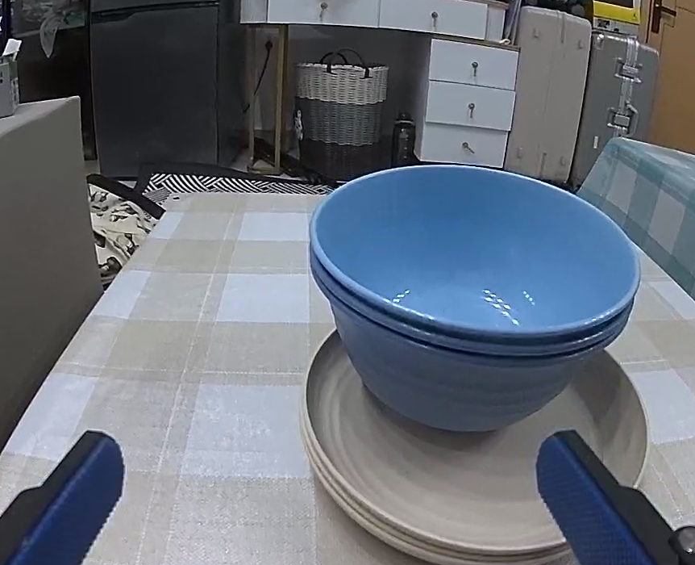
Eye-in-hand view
### Please identify which of the surface at (466, 471) and the surface at (393, 222) is nearest the camera.
surface at (466, 471)

### Please identify which of the surface at (170, 526) and the surface at (230, 403) is nearest the camera.
surface at (170, 526)

### Please identify which of the surface at (599, 115) and the surface at (692, 533) is nearest the camera.
surface at (692, 533)

### How far from the camera would you say the surface at (374, 322) is (mm)? A rough figure will do. Number only.
190

### What's the spatial distance between the surface at (393, 222) and the surface at (374, 322) (mm)? A rough figure will do. Number only.
121

